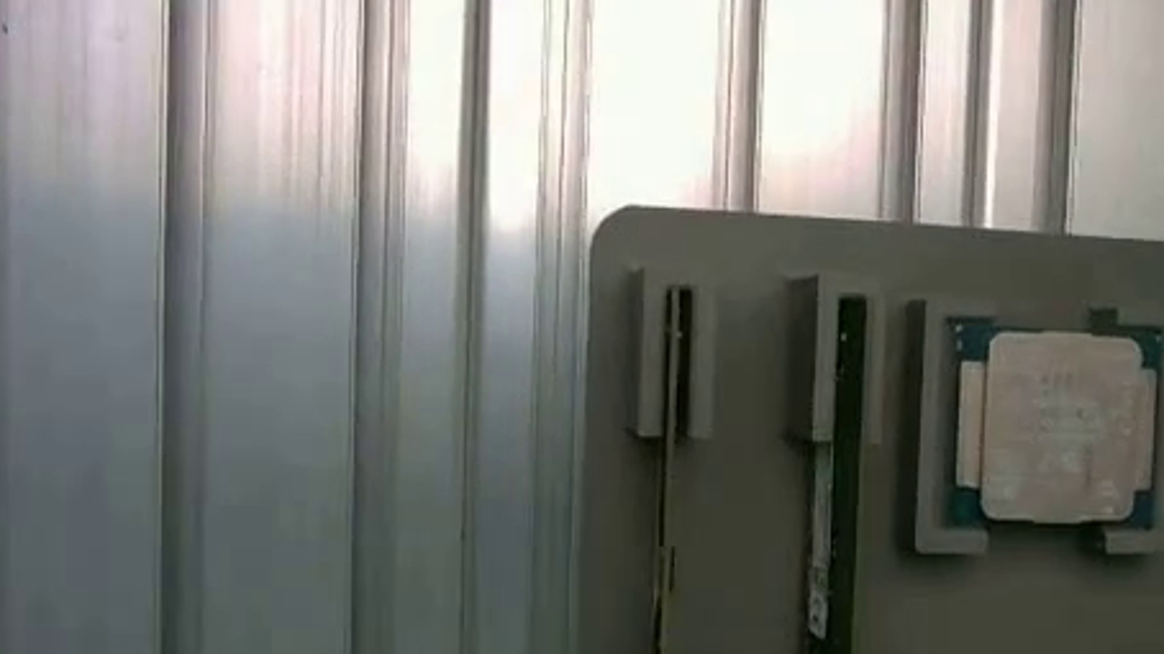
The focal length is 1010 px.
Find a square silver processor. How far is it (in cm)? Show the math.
Location: (1067, 396)
Endpoints: (1063, 520), (1072, 333)
Size in pixels = √((1072 - 1063)² + (520 - 333)²) = 187 px
Real size ≈ 4.3 cm
Distance from the camera = focal length × real size / size in pixels = 1010 × 4.3 / 187 = 23.2 cm
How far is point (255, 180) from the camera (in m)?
0.218
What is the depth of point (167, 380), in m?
0.216
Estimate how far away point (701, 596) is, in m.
0.229
